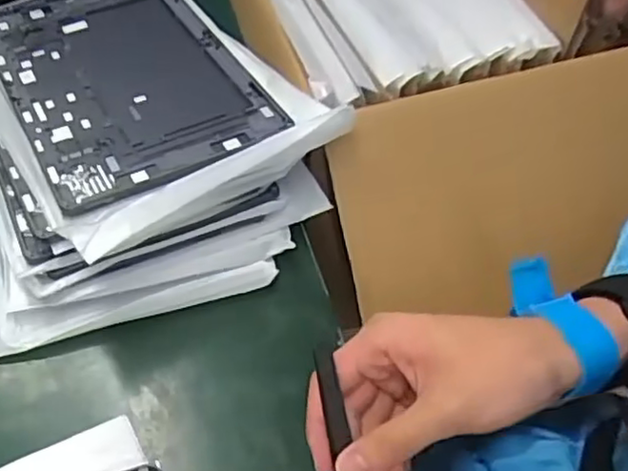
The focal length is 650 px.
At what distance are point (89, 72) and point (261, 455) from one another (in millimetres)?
307

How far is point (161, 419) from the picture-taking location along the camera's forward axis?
14.46 inches

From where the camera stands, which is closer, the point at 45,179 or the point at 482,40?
the point at 45,179

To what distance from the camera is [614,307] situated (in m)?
0.36

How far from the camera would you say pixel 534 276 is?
0.38 meters

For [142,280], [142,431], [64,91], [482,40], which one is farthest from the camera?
[482,40]

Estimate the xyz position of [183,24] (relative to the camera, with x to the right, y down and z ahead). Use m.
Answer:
(-0.109, -0.173, 0.533)

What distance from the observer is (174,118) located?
451 millimetres

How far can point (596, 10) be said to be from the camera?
516 mm

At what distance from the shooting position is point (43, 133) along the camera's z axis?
1.422ft

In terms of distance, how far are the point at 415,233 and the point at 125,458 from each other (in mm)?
268

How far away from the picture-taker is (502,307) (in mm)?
484

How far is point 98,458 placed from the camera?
28.8 cm

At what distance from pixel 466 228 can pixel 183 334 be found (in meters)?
0.21

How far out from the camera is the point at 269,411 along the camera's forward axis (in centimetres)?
38.0

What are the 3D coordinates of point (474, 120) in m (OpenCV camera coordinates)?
(0.099, -0.074, 0.472)

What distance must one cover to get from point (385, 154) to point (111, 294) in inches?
8.21

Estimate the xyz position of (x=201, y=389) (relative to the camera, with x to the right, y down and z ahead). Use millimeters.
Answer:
(-67, 91, 377)

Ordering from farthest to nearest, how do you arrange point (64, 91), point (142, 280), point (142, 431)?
point (64, 91) > point (142, 280) > point (142, 431)

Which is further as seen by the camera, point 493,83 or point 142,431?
point 493,83

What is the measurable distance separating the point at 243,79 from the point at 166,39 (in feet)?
0.29

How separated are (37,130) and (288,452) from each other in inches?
10.89
